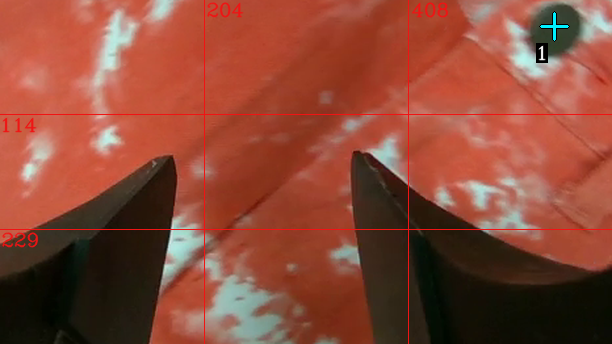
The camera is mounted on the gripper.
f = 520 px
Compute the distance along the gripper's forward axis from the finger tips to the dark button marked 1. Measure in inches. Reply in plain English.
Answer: That'd be 2 inches.
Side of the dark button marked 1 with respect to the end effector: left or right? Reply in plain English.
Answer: I'd say right.
